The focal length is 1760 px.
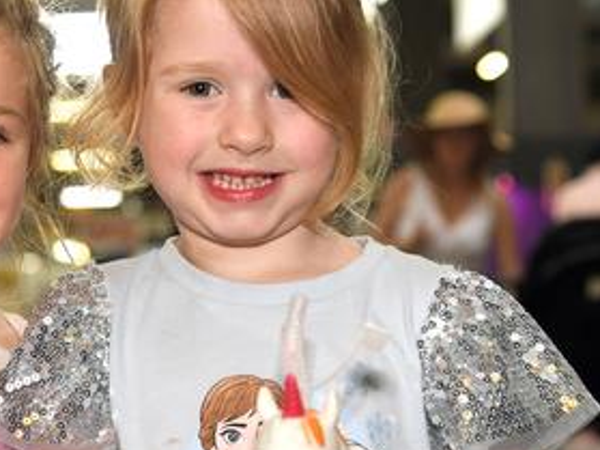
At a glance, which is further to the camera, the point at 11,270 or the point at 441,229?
the point at 441,229

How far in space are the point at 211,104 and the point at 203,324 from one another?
0.19 meters

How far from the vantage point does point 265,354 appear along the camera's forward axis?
153 centimetres

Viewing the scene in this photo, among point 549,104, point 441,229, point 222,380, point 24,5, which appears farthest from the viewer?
point 549,104

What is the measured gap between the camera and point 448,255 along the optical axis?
5.50 m

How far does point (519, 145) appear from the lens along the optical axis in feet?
30.0

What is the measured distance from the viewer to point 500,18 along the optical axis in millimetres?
10191

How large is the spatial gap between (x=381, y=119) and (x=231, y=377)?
0.29 metres

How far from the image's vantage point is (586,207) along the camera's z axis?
6.53m

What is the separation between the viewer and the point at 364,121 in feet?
5.26

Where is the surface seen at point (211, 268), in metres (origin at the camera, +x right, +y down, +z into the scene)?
(-0.08, 0.04, 1.61)

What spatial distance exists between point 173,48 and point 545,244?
155 inches

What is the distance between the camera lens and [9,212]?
1.76m

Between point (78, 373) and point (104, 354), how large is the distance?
3 cm

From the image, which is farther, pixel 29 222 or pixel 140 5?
pixel 29 222

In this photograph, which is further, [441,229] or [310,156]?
[441,229]

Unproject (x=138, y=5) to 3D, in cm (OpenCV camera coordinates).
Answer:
(-15, -20, 159)

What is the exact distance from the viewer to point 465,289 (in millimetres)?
1591

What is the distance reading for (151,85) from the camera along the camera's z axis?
5.18ft

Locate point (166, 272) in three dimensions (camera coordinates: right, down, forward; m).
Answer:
(-0.12, 0.04, 1.63)

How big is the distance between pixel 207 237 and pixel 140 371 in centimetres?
14

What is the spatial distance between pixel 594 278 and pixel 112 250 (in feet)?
10.1

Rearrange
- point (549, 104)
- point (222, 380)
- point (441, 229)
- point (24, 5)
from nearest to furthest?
point (222, 380) → point (24, 5) → point (441, 229) → point (549, 104)
